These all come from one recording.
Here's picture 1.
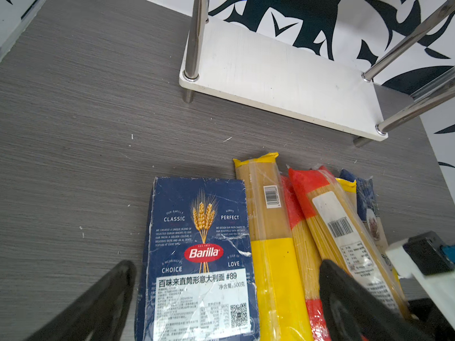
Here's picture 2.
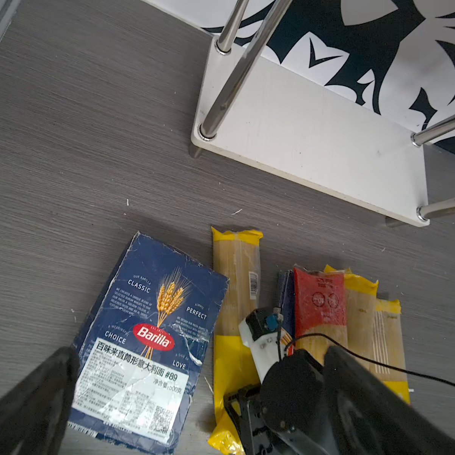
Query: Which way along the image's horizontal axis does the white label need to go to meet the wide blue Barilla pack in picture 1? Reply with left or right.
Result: Left
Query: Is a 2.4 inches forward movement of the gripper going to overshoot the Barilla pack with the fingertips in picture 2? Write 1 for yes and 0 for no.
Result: 0
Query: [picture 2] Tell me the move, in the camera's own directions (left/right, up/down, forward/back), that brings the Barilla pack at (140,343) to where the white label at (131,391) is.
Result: Left: 0.3 inches, then down: 1.6 inches, then back: 0.6 inches
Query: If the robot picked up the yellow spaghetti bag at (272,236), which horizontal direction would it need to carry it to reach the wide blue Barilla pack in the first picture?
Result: Left
